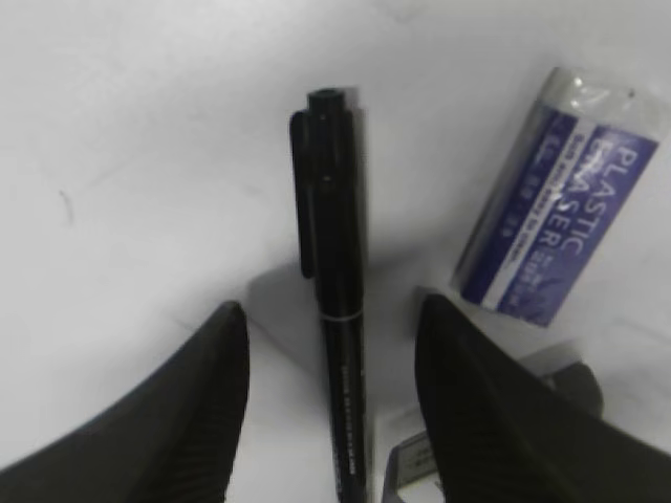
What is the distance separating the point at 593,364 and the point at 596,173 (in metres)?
0.051

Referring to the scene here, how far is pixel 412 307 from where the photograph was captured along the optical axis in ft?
0.384

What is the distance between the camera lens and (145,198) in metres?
0.115

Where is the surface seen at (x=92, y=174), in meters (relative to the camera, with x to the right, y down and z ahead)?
(-0.054, -0.013, 0.114)

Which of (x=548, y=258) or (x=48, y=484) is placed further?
(x=548, y=258)

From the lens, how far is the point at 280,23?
0.314 ft

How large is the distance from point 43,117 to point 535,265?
0.344 feet

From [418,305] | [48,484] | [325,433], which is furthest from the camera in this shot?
[325,433]

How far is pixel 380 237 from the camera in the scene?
4.37 inches

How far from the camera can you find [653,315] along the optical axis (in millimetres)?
111

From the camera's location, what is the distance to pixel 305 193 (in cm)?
10.5

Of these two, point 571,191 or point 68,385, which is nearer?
point 571,191

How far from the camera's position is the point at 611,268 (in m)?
0.107

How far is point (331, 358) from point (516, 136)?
0.062 m

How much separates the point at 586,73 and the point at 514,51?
1.3cm

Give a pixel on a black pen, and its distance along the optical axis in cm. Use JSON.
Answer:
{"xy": [333, 210], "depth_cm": 10.2}

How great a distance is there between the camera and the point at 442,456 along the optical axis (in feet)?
0.336

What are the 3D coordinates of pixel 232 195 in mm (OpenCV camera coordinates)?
(-23, -8, 111)
